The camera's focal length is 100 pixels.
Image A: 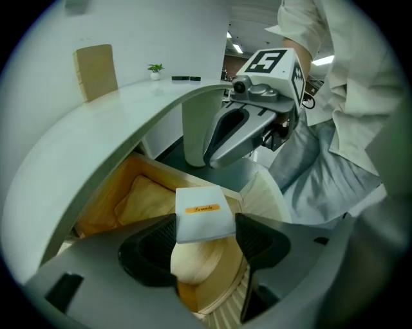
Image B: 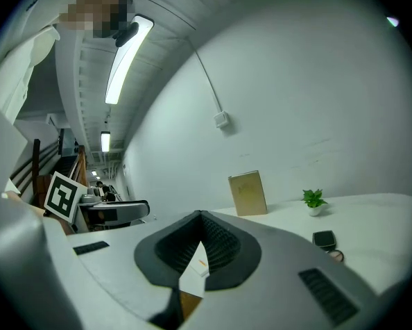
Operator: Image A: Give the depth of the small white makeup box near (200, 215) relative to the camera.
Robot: around 9.8 cm
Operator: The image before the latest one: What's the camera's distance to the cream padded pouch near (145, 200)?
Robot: around 22.9 cm
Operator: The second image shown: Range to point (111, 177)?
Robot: around 430.7 cm
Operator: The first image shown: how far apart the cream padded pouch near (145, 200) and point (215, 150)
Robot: around 23.7 cm
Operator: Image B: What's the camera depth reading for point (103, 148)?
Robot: around 232.6 cm
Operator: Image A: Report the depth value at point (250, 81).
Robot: around 10.0 cm
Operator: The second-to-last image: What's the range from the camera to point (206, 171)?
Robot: around 102.1 cm
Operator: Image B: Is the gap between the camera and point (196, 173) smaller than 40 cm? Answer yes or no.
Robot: no
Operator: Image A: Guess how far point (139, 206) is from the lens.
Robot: around 21.6 cm
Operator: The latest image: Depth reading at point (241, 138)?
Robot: around 65.1 cm
